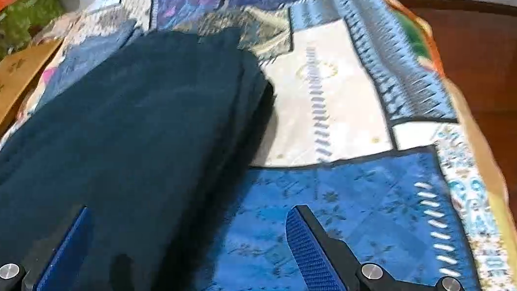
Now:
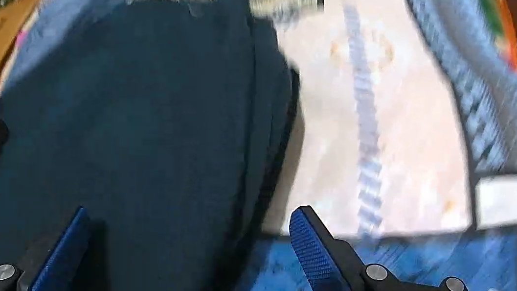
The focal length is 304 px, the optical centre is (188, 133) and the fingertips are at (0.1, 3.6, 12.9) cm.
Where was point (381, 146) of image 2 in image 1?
[327, 116]
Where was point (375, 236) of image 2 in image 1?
[329, 161]
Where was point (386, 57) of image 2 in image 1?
[332, 72]
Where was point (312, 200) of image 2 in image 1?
[285, 148]
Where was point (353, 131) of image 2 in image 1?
[309, 111]
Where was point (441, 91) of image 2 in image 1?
[366, 83]
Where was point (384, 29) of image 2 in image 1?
[333, 58]
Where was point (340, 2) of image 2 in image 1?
[305, 46]
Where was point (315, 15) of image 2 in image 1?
[287, 55]
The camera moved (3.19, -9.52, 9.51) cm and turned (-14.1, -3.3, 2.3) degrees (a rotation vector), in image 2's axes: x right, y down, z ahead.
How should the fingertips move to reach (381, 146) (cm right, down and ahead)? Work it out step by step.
Same point in image 1: (327, 116)
Lens distortion: noticeable, but triangulation still works here
Without the rotation = (327, 116) rotated by (14.1, 3.3, -2.3) degrees = (354, 30)
Disparity in y = 30 − 146 = -116 px
Pixels from centre = 30 − 133 = -103 px
Depth = (focal length × move down − pixels from centre × move ahead) ÷ disparity = (304 × (-9.52) − (-103) × 9.51) ÷ (-116) = (-2894.08 − (-979.53)) ÷ (-116) = -1914.55 ÷ (-116) = 16.5 cm
Right of the camera ≈ 12.3 cm
Down from the camera ≈ 0.8 cm
From the fingertips = (right, down, depth) − fingertips = (12.3, 0.8, 16.5) − (0.1, 3.6, 12.9) = (12.2, -2.8, 3.6) cm
Between the fingers? no
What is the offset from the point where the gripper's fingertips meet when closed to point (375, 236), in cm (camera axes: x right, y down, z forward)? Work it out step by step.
Same point in image 1: (329, 161)
Lens distortion: too large to triangulate
Depth by eye ≈ 13.5 cm
Right of the camera ≈ 10.2 cm
Down from the camera ≈ 5.6 cm
From the fingertips = (right, down, depth) − fingertips = (10.2, 5.6, 13.5) − (0.1, 3.6, 12.9) = (10.1, 2.0, 0.6) cm
Between the fingers? no
